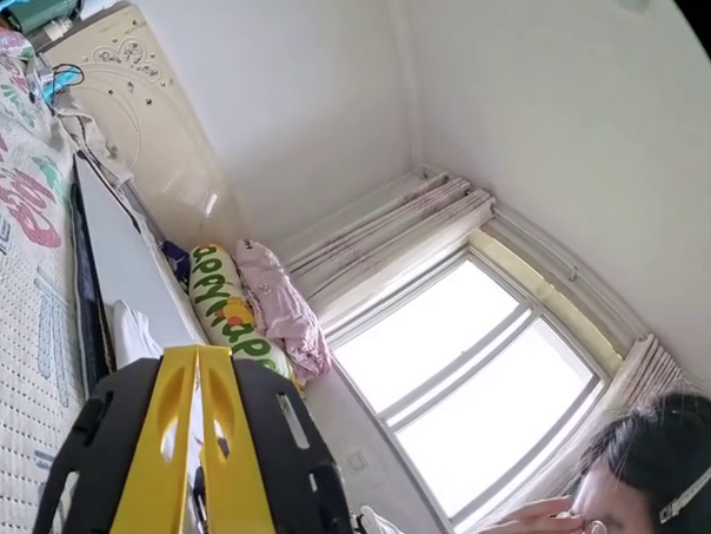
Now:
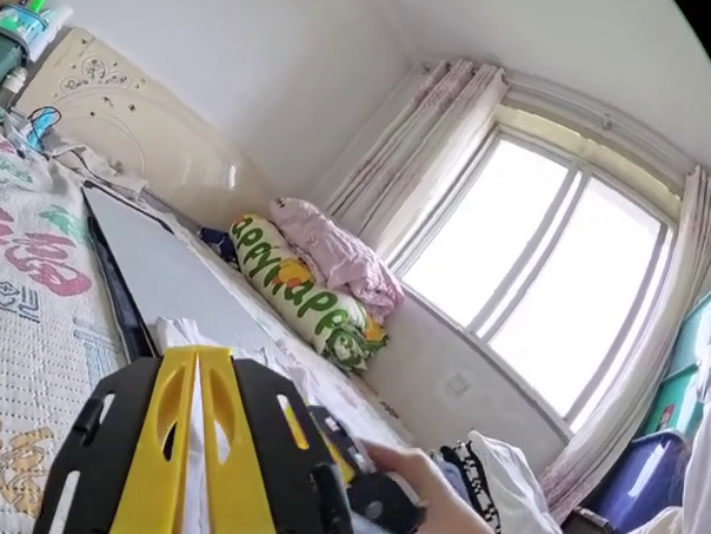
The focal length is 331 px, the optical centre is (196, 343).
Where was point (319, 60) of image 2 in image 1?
[334, 131]
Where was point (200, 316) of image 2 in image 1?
[152, 317]
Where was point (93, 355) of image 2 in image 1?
[47, 310]
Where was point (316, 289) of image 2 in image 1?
[253, 334]
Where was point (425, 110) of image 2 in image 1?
[409, 210]
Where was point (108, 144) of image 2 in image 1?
[113, 126]
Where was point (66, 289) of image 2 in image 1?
[37, 236]
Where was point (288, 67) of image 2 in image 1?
[304, 126]
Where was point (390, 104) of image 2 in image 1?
[379, 193]
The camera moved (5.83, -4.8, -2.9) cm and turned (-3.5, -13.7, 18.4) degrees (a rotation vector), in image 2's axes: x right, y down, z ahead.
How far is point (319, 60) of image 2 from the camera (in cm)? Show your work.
In image 1: (334, 131)
Lens distortion: too large to triangulate
Estimated depth ≈ 278.1 cm
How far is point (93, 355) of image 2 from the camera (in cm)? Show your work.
In image 1: (47, 310)
Lens distortion: too large to triangulate
Estimated depth ≈ 58.1 cm
